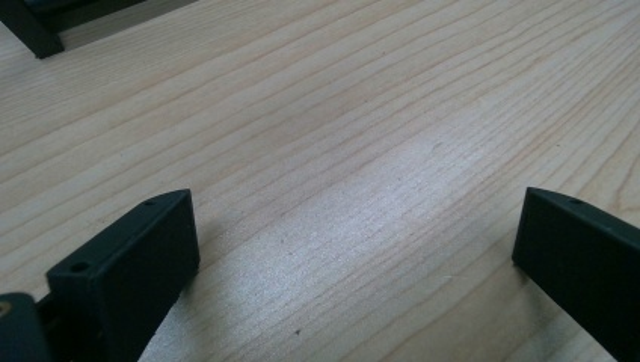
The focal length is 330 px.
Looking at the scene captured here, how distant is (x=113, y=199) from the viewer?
0.370 ft

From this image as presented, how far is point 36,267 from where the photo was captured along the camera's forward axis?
10.2cm

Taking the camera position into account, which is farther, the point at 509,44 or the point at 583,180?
the point at 509,44

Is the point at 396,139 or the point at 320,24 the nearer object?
the point at 396,139

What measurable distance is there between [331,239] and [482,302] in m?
0.049

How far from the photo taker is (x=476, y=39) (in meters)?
0.148

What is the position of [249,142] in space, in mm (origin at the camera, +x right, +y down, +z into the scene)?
(-26, -15, 123)

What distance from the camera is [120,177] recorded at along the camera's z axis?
117 mm

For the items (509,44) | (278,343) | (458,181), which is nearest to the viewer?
(278,343)

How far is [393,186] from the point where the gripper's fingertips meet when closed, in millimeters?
17

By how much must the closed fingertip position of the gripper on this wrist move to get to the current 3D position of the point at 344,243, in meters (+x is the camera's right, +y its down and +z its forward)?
(-0.002, 0.013, -0.007)

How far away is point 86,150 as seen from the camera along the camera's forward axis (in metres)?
0.122

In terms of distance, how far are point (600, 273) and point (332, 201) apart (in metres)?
0.071

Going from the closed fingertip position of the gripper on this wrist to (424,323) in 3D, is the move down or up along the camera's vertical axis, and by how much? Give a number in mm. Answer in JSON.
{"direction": "down", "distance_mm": 34}

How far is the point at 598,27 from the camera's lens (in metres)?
0.151

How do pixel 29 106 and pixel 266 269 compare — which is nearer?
pixel 266 269

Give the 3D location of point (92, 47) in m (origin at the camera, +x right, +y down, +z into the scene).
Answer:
(-0.102, -0.060, 0.146)

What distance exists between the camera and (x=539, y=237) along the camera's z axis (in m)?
0.080

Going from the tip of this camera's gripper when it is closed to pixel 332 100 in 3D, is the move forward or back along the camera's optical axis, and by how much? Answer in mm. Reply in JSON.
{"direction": "forward", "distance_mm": 19}

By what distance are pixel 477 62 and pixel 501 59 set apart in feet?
0.036

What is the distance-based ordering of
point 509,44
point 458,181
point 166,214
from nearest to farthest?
point 166,214, point 458,181, point 509,44

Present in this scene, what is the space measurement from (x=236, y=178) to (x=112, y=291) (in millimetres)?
64

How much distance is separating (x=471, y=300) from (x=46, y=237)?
0.450ft

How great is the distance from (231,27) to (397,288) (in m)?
0.133

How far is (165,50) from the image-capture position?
0.145 metres

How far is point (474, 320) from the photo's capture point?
0.096 m

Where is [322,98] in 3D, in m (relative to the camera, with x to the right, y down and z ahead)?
(0.001, -0.033, 0.133)
